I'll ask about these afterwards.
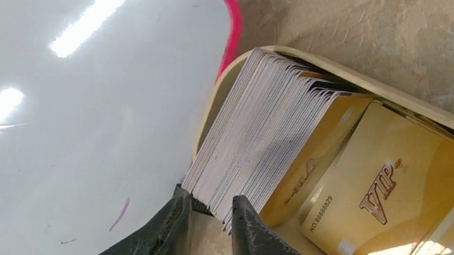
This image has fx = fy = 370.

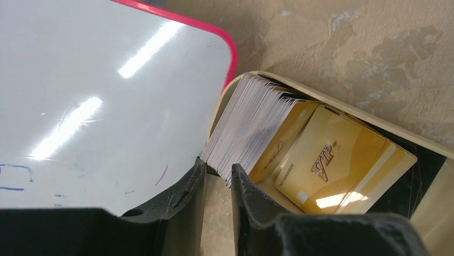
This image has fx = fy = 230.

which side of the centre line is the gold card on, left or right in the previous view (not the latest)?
Right

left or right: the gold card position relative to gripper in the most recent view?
Right

